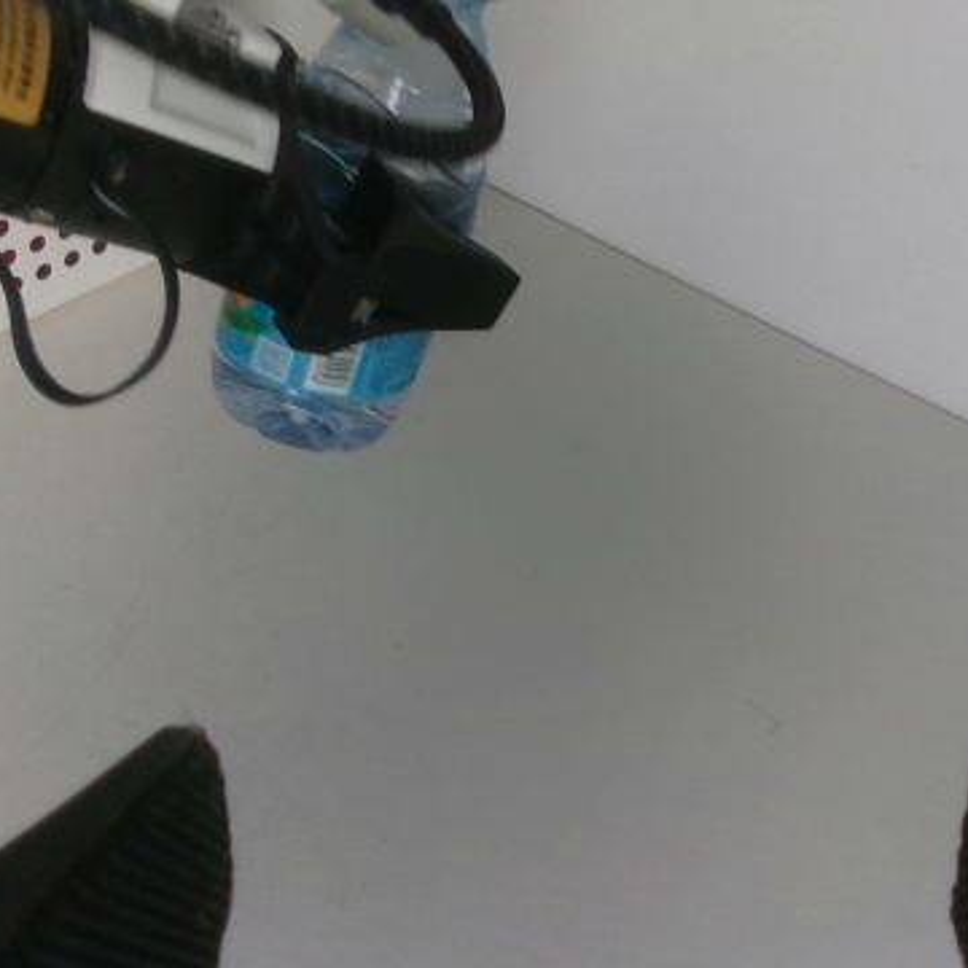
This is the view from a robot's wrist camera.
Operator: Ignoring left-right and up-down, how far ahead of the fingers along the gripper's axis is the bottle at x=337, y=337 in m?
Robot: roughly 0.217 m
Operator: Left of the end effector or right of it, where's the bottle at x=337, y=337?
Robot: left
